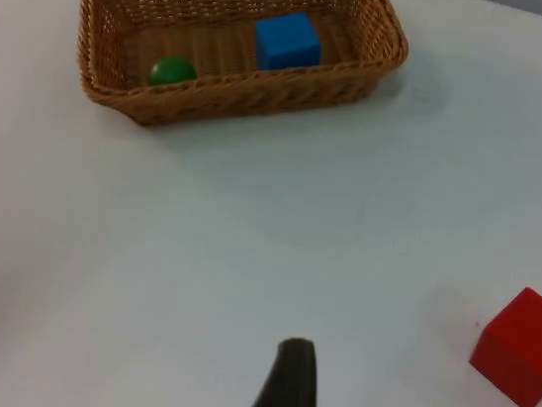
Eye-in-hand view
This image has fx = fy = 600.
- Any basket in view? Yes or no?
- yes
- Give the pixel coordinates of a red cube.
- (530, 351)
